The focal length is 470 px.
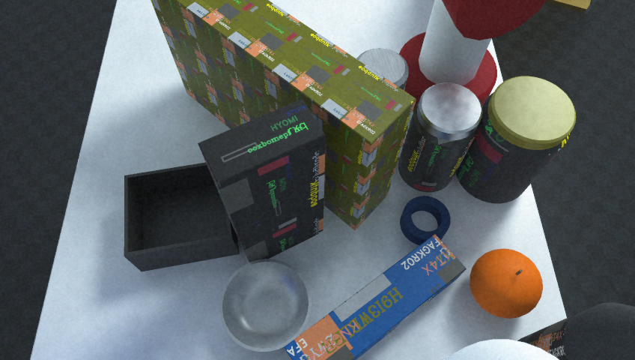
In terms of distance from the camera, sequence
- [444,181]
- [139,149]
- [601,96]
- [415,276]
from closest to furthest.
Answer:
1. [415,276]
2. [444,181]
3. [139,149]
4. [601,96]

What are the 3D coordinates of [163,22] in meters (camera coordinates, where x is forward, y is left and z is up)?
(0.485, 0.159, 0.163)

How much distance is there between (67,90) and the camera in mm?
1560

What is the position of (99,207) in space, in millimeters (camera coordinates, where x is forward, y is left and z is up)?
(526, 244, -31)

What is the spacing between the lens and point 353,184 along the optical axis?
430 millimetres

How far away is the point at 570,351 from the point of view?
0.337m

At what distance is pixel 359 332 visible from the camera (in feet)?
1.396

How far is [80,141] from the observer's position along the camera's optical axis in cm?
146.7

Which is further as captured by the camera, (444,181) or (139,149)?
(139,149)

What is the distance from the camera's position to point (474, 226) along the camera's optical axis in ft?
1.690

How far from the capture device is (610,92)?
1554mm

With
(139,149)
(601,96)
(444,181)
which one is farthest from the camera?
(601,96)

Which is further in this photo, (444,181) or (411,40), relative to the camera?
(411,40)

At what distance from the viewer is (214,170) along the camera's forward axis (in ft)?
1.077

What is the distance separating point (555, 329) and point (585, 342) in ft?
0.161

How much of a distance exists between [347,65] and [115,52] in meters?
0.389

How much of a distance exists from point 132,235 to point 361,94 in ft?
0.889

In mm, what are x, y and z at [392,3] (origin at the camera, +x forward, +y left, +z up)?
(675, -107, 253)

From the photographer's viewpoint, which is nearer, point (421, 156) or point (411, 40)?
point (421, 156)

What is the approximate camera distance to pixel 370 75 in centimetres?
38.6

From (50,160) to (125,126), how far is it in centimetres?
103.5

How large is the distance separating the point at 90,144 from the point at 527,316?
52.3 centimetres

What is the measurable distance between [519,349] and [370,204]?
10.83 inches
